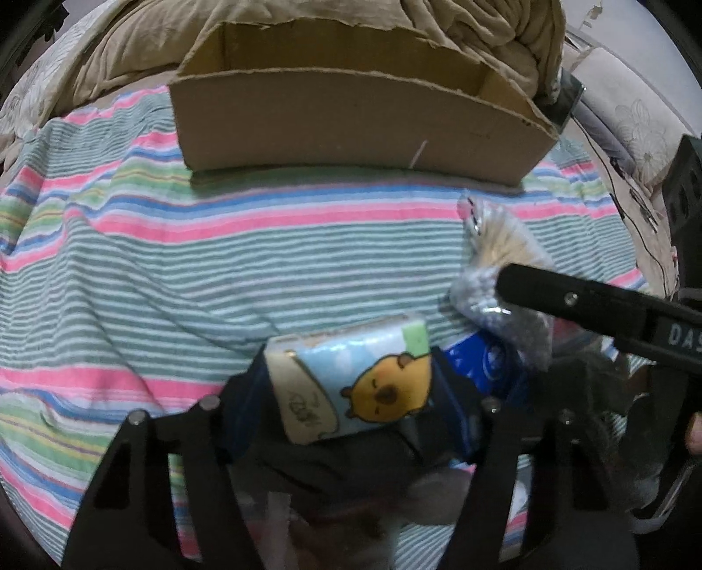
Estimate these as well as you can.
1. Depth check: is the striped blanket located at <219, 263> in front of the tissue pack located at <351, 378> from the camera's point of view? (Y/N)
N.
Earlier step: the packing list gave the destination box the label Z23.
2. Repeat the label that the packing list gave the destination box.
Z23
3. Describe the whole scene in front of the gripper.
A striped cloth in pink, blue, green and white covers the surface, with an open cardboard box at the back and beige fabric bunched up behind it. A packet printed with a cartoon animal is at the gripper's jaws, and a clear plastic bag of thin pale items lies to the right near something blue. Dark gripper parts cover much of the lower and right edges.
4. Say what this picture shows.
A black gripper is at a small packet with a cartoon animal on it, above a striped cloth with an open box and a clear bag on it.
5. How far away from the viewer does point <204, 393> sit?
10.2 cm.
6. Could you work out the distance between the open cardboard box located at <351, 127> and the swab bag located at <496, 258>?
10.3 cm.
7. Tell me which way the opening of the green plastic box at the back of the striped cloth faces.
The box at the back is brown cardboard, not green plastic, and its opening faces up.
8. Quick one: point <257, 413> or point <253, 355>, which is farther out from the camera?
Point <253, 355>.
